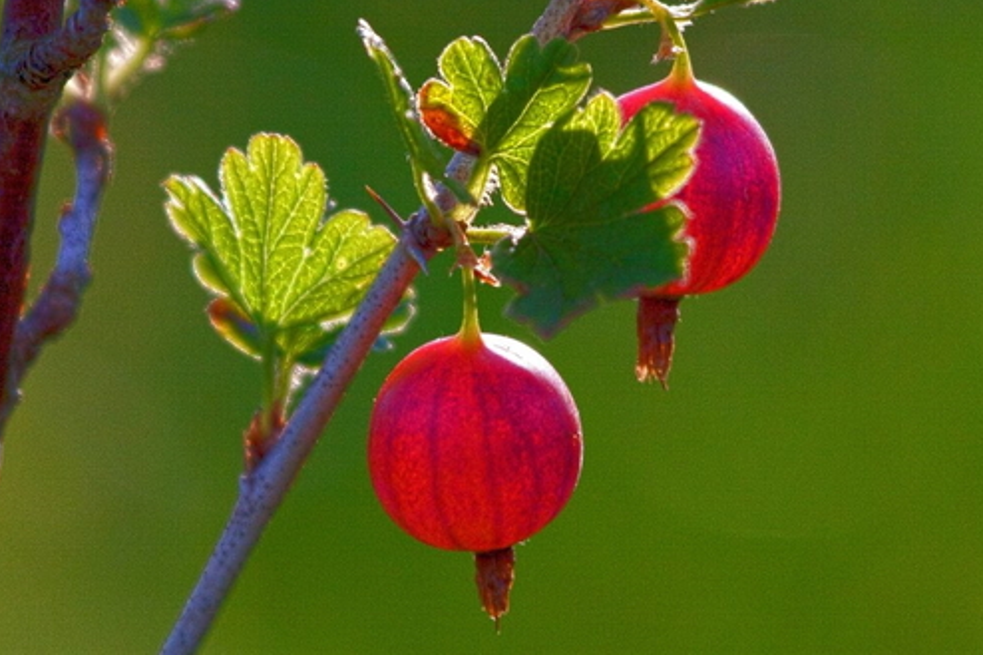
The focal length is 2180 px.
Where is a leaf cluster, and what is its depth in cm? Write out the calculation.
Pixel: (554, 172)
Opposite edges: (363, 24), (661, 283)
Size in the image = √((661 - 363)² + (283 - 24)²) = 395 px
Actual size ≈ 2.7 cm
Distance = focal length · actual size / size in the image = 2180 · 2.7 / 395 = 14.9 cm
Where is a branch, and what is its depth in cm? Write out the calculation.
Pixel: (72, 235)
Opposite edges: (18, 385), (98, 108)
Size in the image = √((98 - 18)² + (385 - 108)²) = 288 px
Actual size ≈ 2.3 cm
Distance = focal length · actual size / size in the image = 2180 · 2.3 / 288 = 17.4 cm
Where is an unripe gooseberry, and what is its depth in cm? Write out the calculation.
Pixel: (711, 206)
Opposite edges: (663, 381), (727, 94)
Size in the image = √((727 - 663)² + (381 - 94)²) = 294 px
Actual size ≈ 2.2 cm
Distance = focal length · actual size / size in the image = 2180 · 2.2 / 294 = 16.3 cm
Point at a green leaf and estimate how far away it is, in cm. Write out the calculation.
Pixel: (599, 214)
Opposite edges: (532, 325), (665, 104)
Size in the image = √((665 - 532)² + (325 - 104)²) = 258 px
Actual size ≈ 1.7 cm
Distance = focal length · actual size / size in the image = 2180 · 1.7 / 258 = 14.4 cm
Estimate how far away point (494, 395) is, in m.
0.155
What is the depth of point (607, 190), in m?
0.148
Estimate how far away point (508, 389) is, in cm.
15.6
